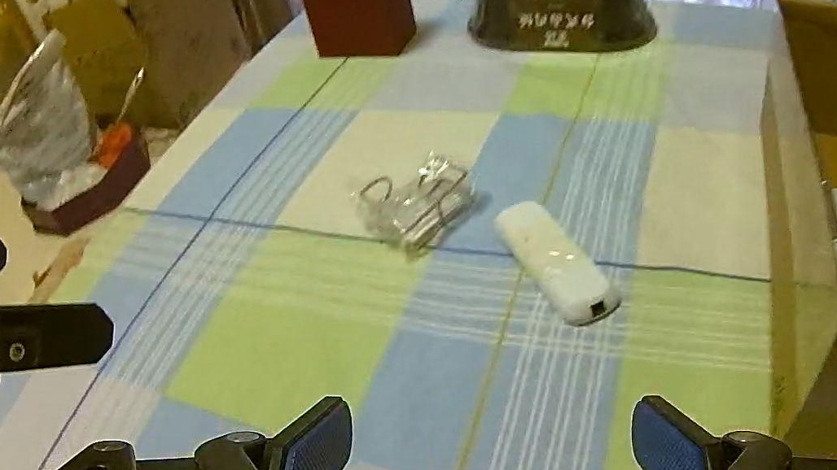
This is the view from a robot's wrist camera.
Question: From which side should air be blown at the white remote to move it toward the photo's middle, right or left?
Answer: right

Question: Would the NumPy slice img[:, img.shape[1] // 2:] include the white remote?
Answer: yes

